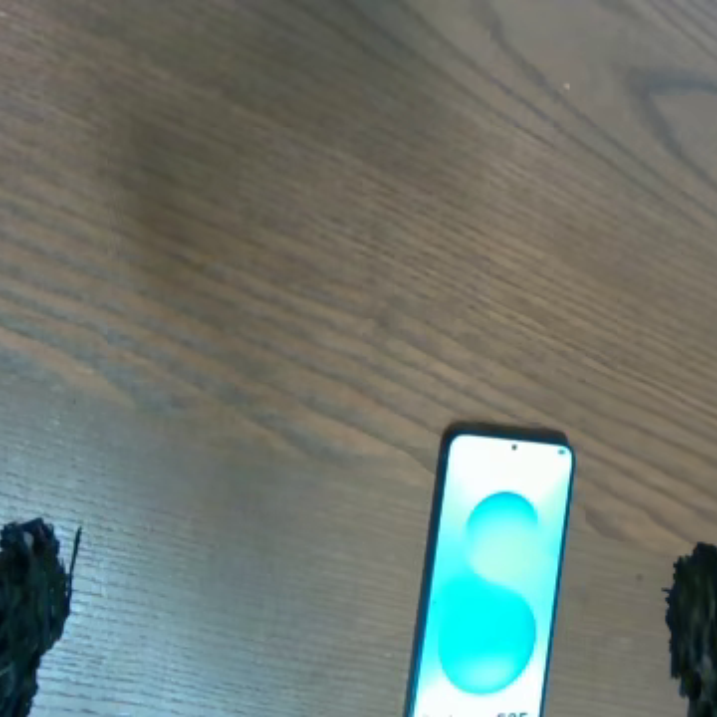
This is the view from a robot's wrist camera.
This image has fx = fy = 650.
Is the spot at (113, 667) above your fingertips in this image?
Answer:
no
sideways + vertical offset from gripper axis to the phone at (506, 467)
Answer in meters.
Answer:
0.070 right, 0.119 down
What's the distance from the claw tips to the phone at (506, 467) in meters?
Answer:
0.240
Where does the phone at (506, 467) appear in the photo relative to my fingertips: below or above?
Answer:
above
